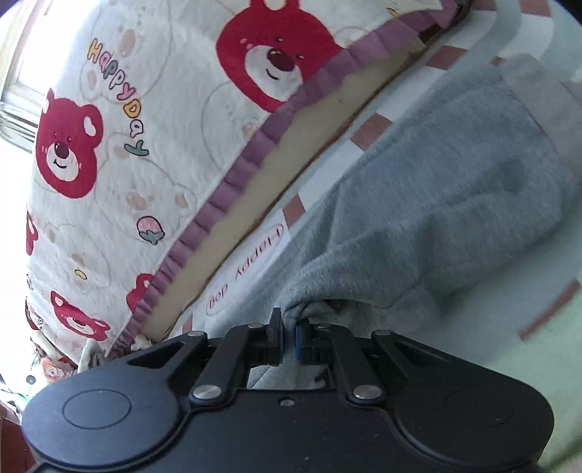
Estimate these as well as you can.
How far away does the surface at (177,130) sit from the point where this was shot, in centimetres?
39.9
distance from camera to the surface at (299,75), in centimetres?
35.3
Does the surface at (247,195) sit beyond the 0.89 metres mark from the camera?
no
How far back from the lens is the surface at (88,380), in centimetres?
5.2
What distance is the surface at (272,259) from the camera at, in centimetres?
45.7
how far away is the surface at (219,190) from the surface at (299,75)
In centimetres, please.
25.3
